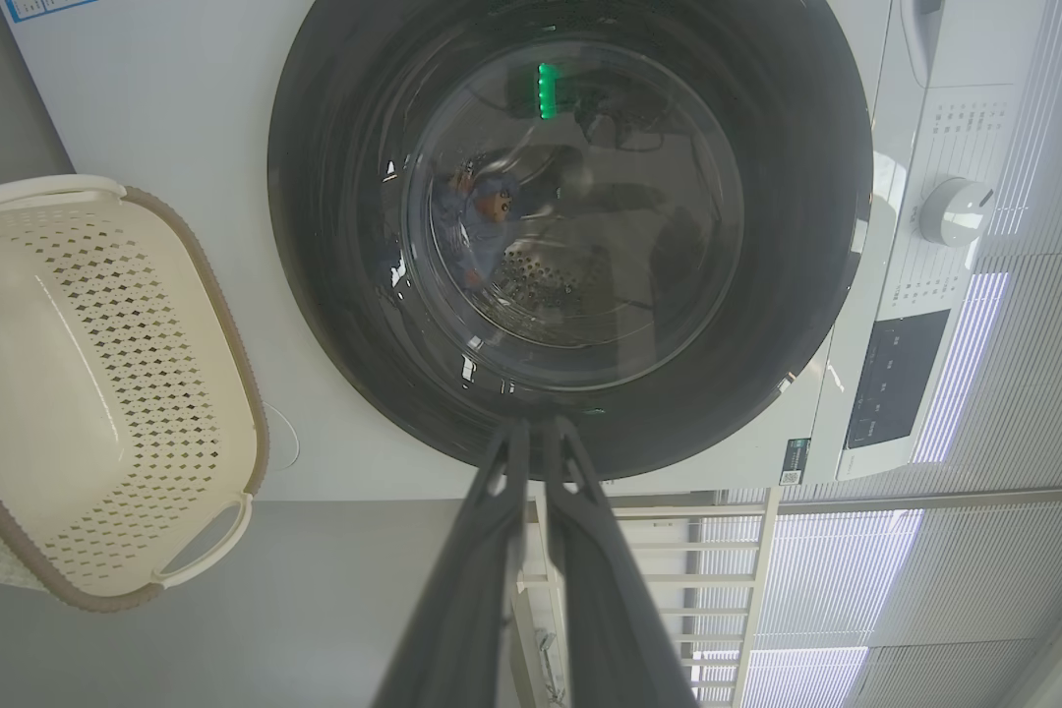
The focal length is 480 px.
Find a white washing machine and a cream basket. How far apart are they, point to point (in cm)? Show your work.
White washing machine: pixel (546, 207), depth ≈ 44.3 cm
Cream basket: pixel (91, 434), depth ≈ 44.8 cm
Difference in the image plane ≈ 48.5 cm
Depth difference = 44.8 - 44.3 = 0.5 cm
Total distance = √(difference in the image plane² + depth difference²) = √(48.5² + 0.5²) = 48.5 cm
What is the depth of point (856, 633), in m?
1.827
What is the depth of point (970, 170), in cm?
38.2
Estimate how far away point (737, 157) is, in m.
0.385
